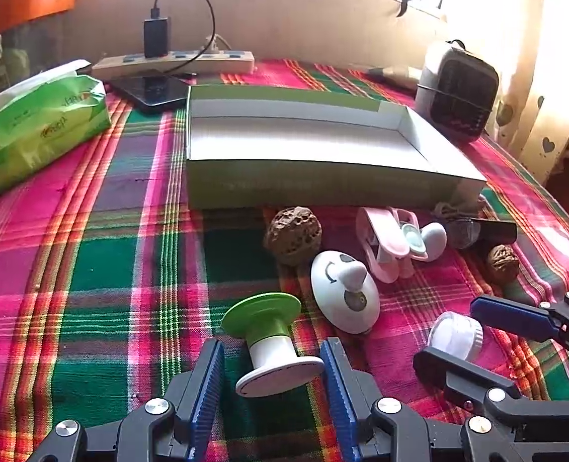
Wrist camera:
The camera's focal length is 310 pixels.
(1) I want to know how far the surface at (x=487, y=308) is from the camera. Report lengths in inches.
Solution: 5.9 in
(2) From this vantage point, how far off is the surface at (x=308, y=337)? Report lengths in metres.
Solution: 0.137 m
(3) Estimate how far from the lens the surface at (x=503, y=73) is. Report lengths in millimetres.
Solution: 457 mm
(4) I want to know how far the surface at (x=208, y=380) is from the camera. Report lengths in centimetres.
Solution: 8.8 cm
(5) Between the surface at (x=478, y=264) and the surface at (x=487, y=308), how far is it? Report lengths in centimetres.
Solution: 5.9 cm
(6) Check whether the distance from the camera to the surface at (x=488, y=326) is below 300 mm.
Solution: yes
